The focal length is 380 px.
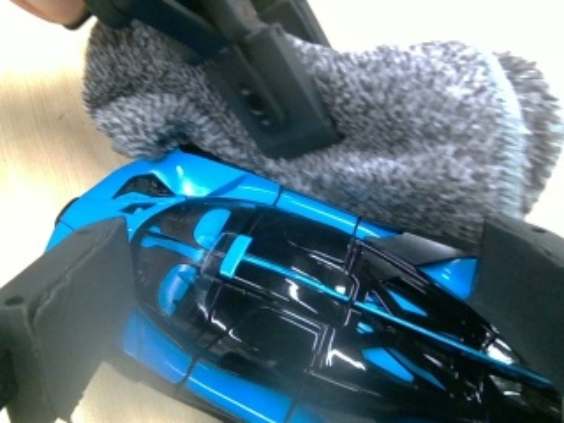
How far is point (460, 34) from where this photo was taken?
19.3cm

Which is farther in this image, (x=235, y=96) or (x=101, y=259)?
(x=235, y=96)

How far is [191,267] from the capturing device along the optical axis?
3.97 inches

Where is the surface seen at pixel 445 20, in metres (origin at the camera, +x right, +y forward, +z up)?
(0.084, 0.199, 0.099)

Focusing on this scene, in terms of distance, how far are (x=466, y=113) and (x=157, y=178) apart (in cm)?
9.0

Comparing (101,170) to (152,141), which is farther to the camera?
(101,170)

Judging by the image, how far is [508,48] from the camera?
189mm

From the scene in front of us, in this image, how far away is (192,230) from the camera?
0.107 m

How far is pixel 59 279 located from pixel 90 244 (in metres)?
0.012

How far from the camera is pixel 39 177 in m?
0.143

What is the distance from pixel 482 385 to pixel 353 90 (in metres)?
0.076

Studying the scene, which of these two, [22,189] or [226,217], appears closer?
[226,217]

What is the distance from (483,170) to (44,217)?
0.466 ft

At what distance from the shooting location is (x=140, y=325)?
0.285 feet

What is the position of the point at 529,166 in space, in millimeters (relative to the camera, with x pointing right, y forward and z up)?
(67, 106, 12)

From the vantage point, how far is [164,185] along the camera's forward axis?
0.118 m

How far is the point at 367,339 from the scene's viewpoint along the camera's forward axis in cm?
9.2

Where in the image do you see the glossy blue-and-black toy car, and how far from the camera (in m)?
(291, 298), 0.096 m
